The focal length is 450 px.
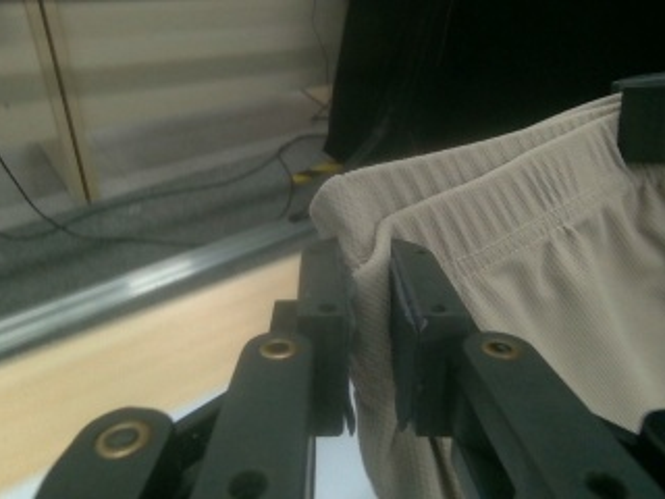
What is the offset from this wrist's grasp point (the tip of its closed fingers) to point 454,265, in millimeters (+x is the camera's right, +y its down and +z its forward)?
(23, -3, 1)

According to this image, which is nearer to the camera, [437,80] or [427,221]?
[427,221]

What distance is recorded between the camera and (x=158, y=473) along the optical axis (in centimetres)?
5.2

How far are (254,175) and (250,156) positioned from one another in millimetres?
122

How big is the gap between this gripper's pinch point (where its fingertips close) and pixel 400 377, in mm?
32

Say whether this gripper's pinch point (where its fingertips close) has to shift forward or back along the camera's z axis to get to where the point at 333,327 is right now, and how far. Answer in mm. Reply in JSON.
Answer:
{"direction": "back", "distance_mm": 35}

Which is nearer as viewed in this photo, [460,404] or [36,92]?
[460,404]

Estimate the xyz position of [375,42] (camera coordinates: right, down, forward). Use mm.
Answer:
(123, -599, 1301)

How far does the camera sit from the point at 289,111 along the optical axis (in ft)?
6.631

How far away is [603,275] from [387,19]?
4.272 ft

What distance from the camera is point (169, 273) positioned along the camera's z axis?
49.00 inches

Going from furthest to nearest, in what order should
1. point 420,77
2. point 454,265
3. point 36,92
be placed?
point 420,77 > point 36,92 > point 454,265

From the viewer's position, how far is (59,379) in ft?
1.025

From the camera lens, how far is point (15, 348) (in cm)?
99.6

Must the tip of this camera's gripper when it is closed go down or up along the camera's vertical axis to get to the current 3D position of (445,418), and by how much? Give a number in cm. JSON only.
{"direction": "down", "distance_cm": 2.3}

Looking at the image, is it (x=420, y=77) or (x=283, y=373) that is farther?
(x=420, y=77)

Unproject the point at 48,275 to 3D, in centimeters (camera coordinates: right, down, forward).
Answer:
(-74.3, 6.8, 114.9)

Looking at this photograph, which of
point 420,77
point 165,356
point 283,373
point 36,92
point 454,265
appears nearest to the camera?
point 283,373

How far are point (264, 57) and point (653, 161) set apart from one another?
1.498 meters

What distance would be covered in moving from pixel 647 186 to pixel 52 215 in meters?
1.490

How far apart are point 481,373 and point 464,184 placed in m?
0.072

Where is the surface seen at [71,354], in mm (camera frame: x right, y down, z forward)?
(-194, 78, 328)

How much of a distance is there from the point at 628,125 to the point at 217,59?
1.413 m

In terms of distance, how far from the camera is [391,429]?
0.090 m

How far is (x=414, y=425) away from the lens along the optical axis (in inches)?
3.14

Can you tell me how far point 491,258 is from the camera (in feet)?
0.380

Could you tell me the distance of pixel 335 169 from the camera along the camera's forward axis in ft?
5.748
